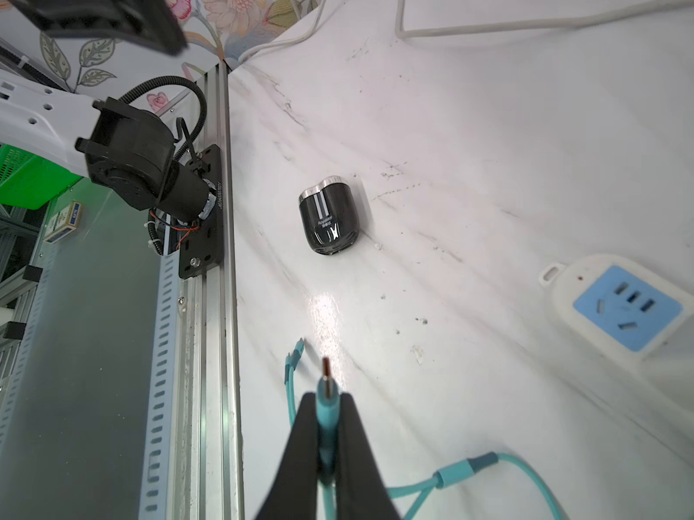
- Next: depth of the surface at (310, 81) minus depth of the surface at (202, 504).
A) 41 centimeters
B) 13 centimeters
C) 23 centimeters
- B
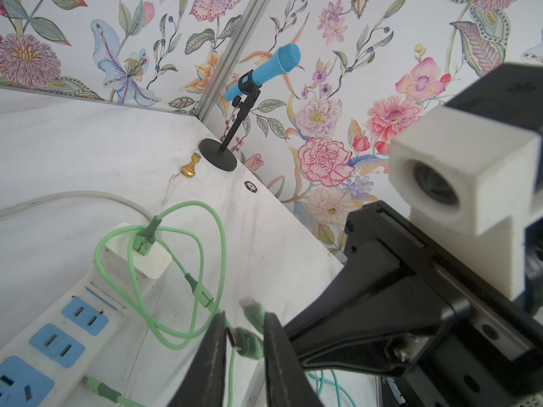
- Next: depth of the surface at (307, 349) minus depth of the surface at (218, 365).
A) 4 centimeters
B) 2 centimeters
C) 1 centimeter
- A
